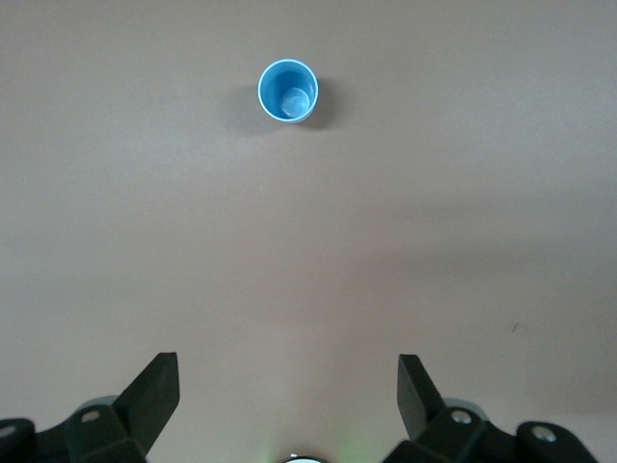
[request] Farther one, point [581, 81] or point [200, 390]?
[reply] point [200, 390]
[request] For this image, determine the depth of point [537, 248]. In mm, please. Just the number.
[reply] 617
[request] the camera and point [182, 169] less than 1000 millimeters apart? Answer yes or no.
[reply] Yes
